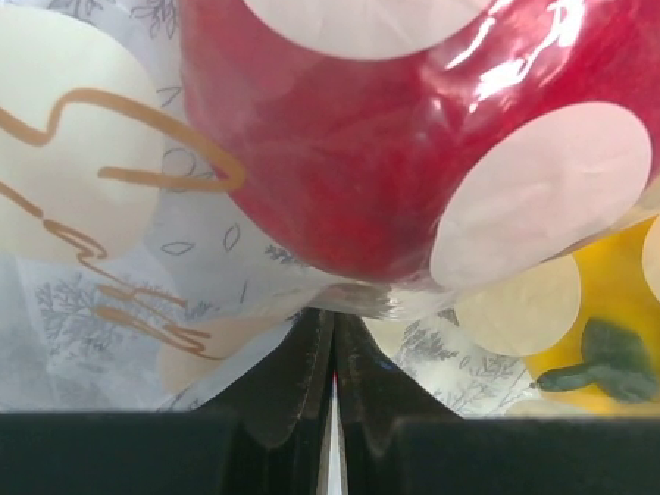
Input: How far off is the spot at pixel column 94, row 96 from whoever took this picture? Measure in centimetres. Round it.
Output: 11
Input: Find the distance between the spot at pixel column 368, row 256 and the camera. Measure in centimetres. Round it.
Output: 8
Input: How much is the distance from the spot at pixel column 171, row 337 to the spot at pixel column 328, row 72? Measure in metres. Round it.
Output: 0.09
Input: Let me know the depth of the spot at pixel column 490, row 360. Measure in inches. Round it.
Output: 7
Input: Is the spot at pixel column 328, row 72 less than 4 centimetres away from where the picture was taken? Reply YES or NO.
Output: NO
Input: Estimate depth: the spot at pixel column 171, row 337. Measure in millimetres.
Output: 137
